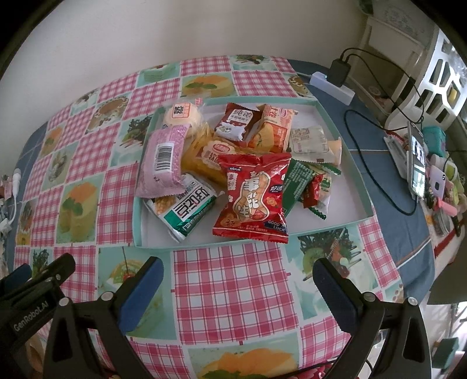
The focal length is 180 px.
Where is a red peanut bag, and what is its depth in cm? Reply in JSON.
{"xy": [252, 198], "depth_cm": 15.3}
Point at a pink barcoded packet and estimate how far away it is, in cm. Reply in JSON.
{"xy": [163, 161], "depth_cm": 17.3}
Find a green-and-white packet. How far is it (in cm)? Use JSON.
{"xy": [187, 209], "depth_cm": 18.2}
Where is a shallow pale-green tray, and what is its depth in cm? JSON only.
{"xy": [355, 172], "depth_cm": 21.5}
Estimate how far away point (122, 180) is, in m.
0.229
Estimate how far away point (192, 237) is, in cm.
19.9
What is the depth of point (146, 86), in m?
0.324
